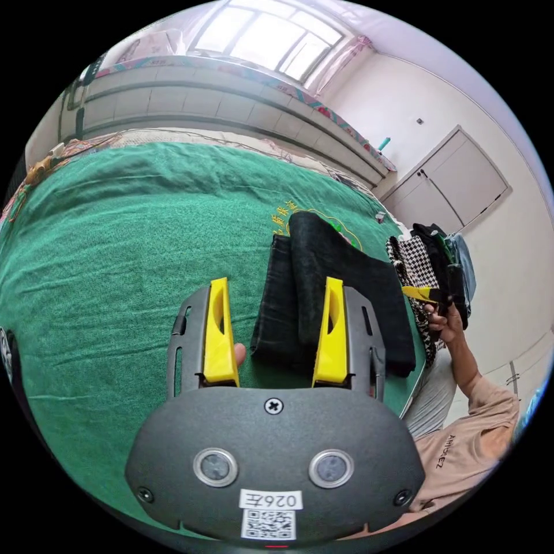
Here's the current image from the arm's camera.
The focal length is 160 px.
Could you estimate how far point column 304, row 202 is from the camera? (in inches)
15 inches
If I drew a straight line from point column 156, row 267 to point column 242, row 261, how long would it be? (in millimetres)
112 millimetres
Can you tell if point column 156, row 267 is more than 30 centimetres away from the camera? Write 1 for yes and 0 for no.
0
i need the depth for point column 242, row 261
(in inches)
9 inches
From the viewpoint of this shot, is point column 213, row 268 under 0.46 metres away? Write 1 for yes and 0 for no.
1
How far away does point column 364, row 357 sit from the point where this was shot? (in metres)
0.07 metres
